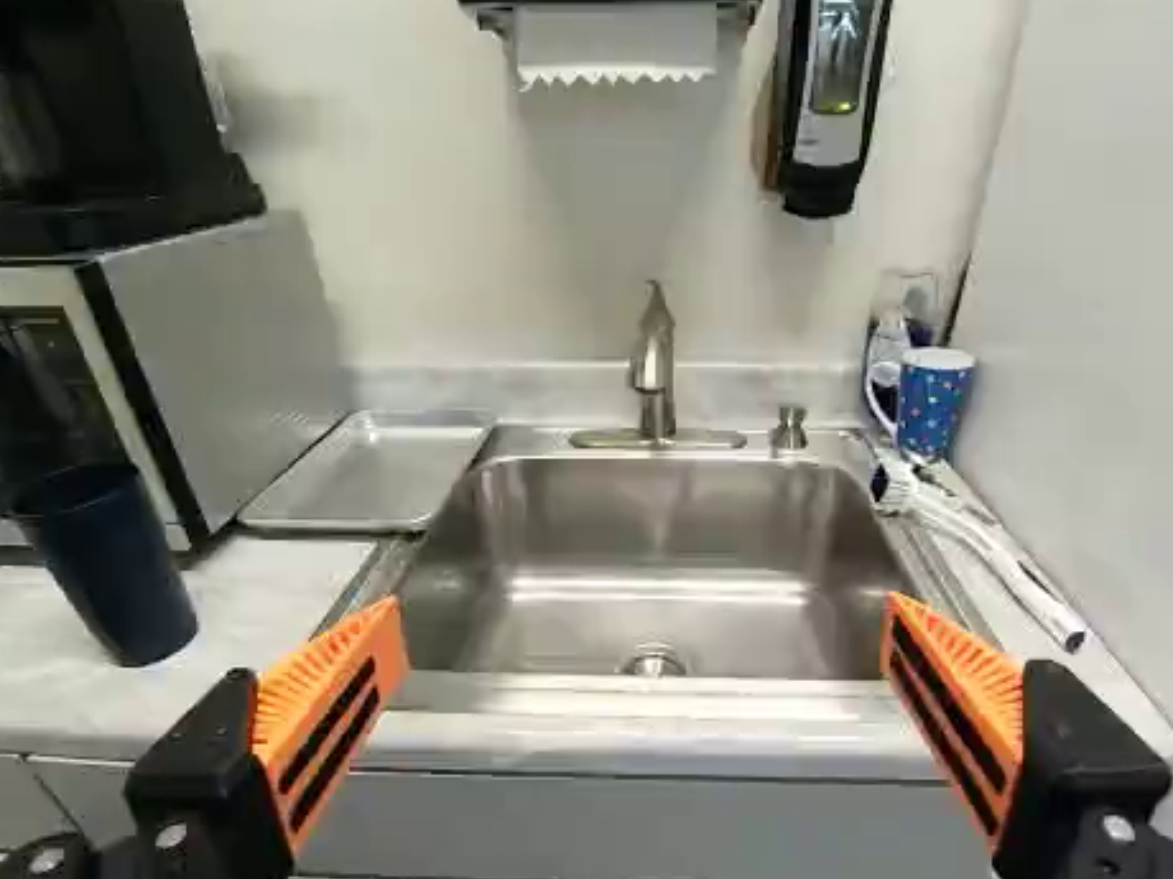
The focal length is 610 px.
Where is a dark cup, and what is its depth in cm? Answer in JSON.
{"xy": [105, 574], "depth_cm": 47.7}
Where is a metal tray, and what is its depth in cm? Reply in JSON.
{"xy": [373, 475], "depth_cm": 81.6}
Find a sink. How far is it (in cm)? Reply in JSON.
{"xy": [654, 561], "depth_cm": 91.4}
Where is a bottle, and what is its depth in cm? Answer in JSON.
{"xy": [906, 312], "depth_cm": 85.2}
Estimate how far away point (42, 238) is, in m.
0.510
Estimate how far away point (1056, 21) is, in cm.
61.7
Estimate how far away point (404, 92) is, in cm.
78.1
